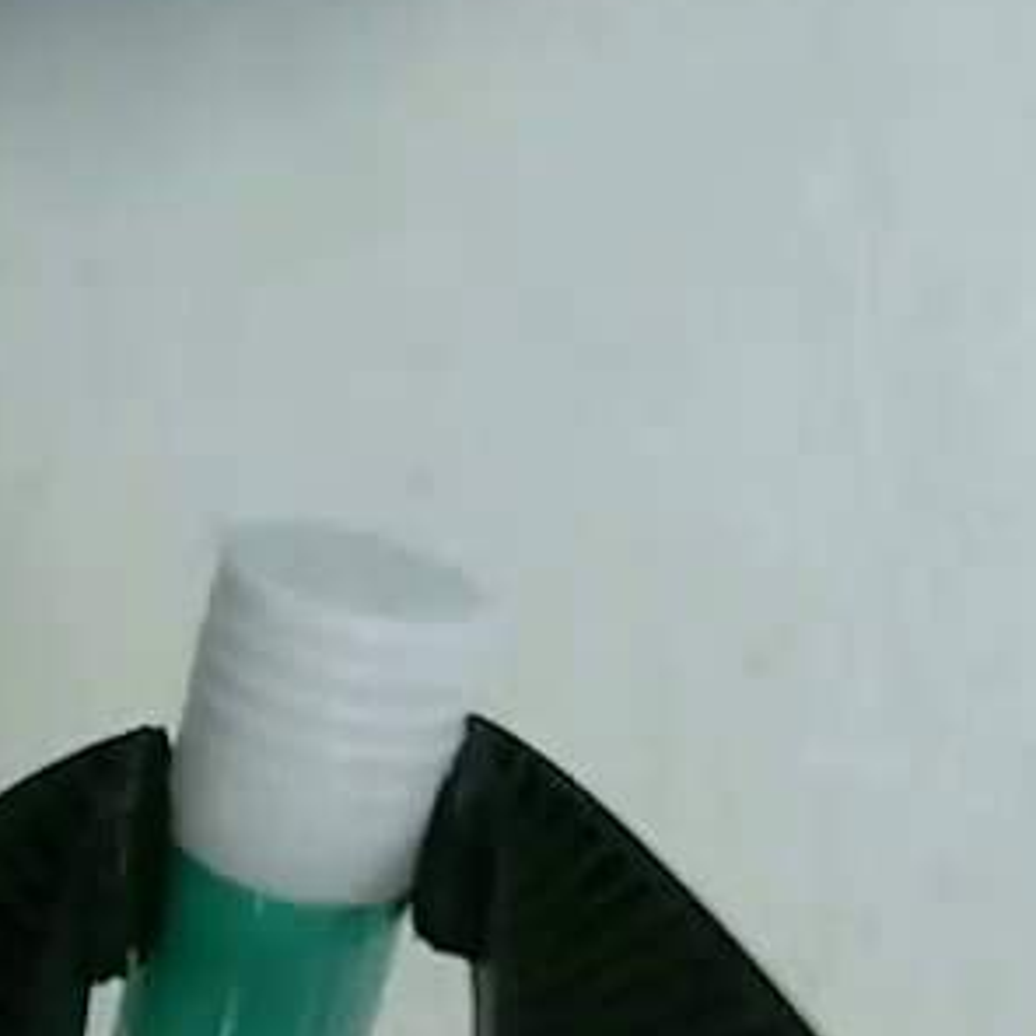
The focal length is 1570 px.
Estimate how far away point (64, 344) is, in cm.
37.7
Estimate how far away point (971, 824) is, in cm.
32.2
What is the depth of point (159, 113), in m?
0.39
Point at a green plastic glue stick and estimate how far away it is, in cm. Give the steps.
Location: (330, 694)
Edges: (162, 931), (384, 981)
Size in the image = sqrt((384 - 162)**2 + (981 - 931)**2) = 228 px
True size ~ 2.0 cm
Distance from the camera = focal length * true size / size in the image = 1570 * 2.0 / 228 = 13.8 cm
